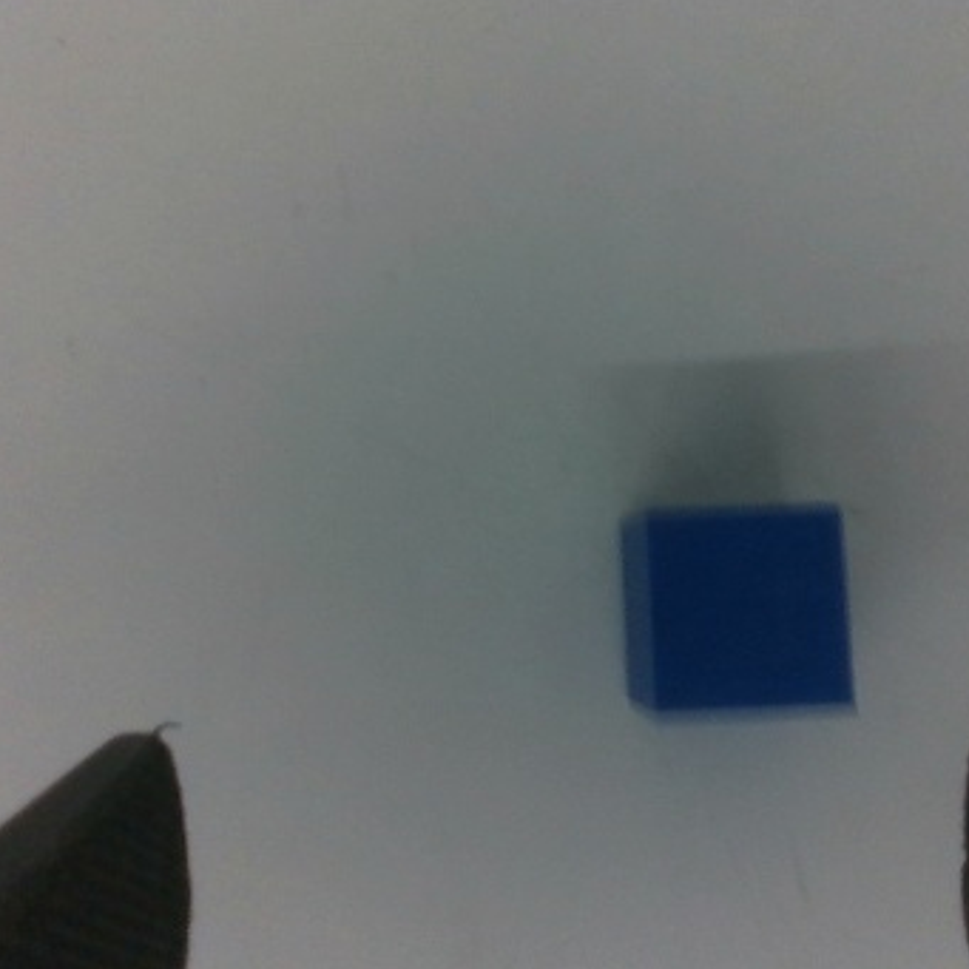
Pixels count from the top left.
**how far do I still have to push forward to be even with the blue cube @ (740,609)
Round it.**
That'd be 0.19 m.

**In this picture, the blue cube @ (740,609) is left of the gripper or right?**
Right, no doubt.

